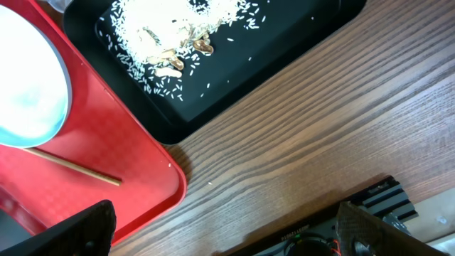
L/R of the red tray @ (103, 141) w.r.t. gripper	left
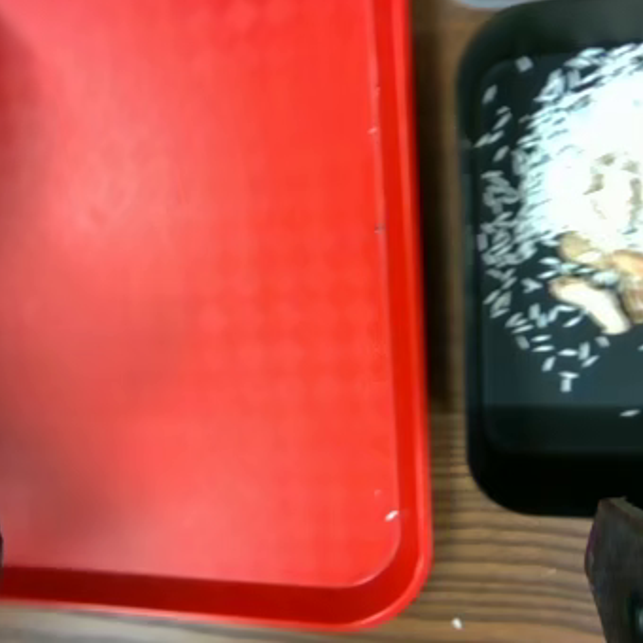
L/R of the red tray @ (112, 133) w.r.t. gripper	left
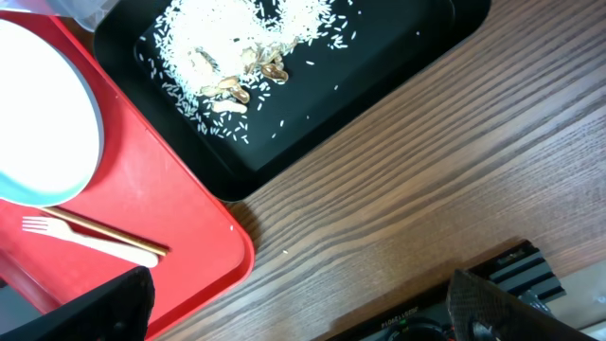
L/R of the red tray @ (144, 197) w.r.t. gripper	left
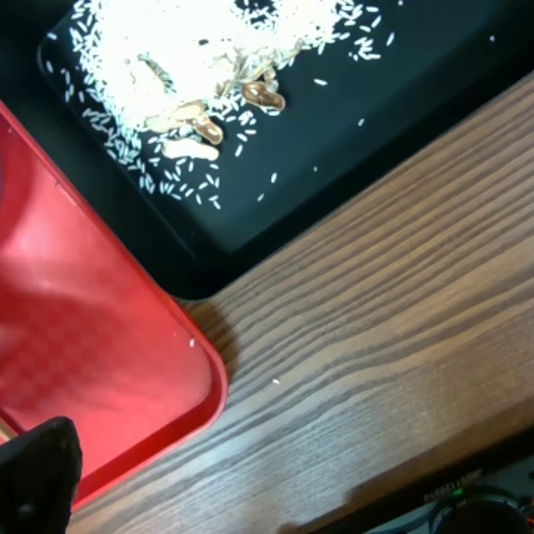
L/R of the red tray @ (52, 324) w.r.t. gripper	left
